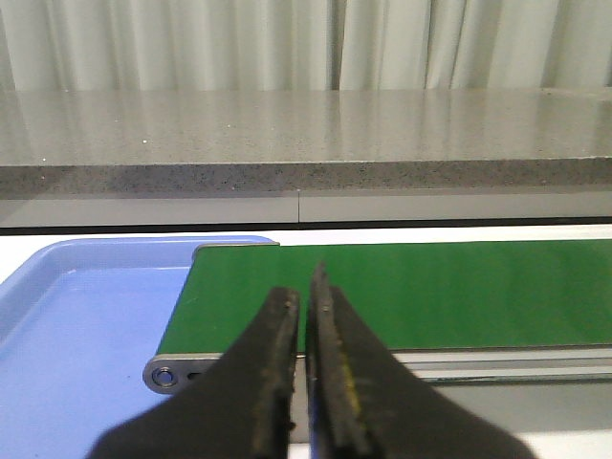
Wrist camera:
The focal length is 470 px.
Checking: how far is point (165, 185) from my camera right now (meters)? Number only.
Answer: 0.603
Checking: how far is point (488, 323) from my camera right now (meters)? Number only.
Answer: 0.328
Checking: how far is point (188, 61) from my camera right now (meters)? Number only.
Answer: 1.165
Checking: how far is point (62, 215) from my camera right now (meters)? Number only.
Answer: 0.621
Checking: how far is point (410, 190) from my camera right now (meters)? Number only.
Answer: 0.614
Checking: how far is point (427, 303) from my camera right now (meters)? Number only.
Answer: 0.352
